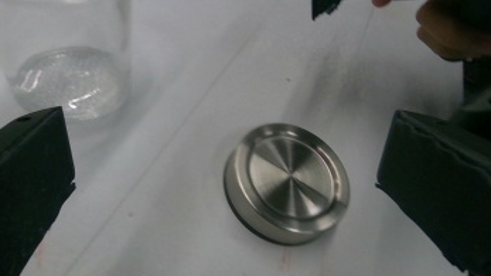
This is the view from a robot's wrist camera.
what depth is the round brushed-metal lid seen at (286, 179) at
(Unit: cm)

18 cm

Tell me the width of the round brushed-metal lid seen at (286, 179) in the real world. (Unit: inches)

3 in

